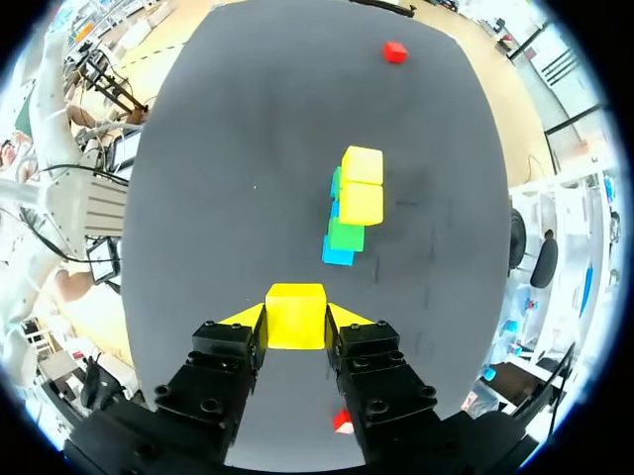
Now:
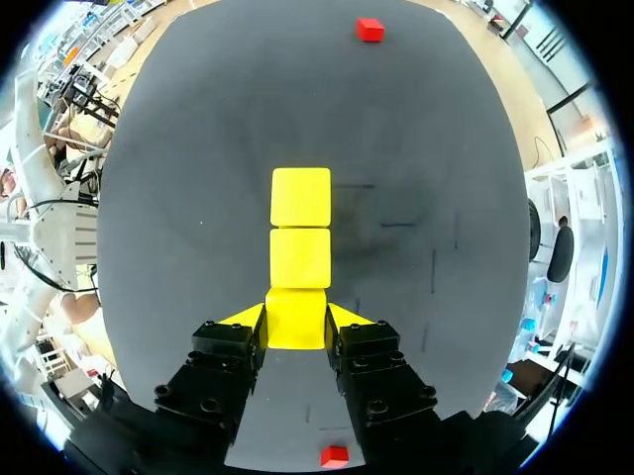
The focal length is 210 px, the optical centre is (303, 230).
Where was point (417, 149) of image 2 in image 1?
[425, 152]
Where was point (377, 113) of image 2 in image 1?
[398, 121]
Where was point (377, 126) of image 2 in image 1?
[398, 131]
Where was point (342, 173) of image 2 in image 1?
hidden
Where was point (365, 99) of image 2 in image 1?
[390, 109]
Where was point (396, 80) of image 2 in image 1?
[413, 97]
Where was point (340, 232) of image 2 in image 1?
hidden
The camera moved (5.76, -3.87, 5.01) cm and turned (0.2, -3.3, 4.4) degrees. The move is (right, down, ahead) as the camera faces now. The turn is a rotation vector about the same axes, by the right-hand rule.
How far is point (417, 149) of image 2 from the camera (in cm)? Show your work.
Same point in image 1: (425, 152)
Lens distortion: too large to triangulate
Depth by eye ≈ 18.7 cm
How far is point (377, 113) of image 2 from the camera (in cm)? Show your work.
Same point in image 1: (398, 121)
Lens distortion: too large to triangulate
Depth by eye ≈ 19.2 cm
